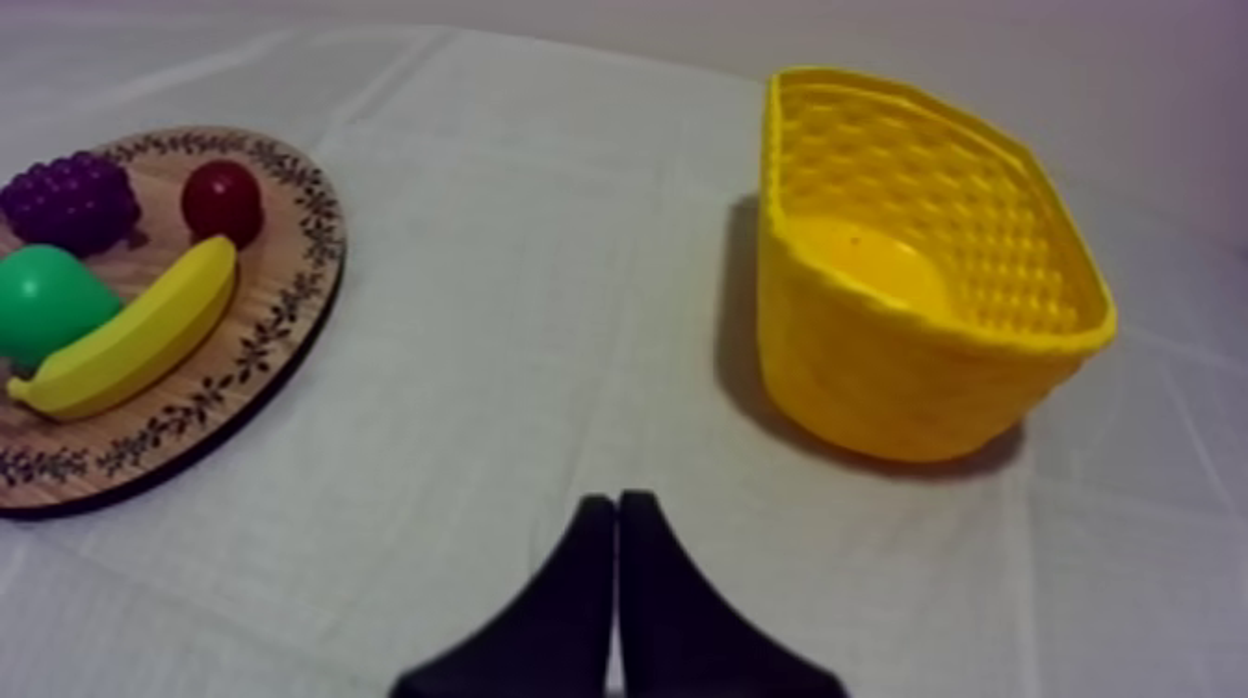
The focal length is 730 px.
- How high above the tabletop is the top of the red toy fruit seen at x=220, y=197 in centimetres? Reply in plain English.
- Its top is 4.1 centimetres up.
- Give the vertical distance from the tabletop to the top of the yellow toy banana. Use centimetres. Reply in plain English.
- Its top is 3.5 centimetres up.
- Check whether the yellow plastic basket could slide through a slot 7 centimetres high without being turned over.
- no
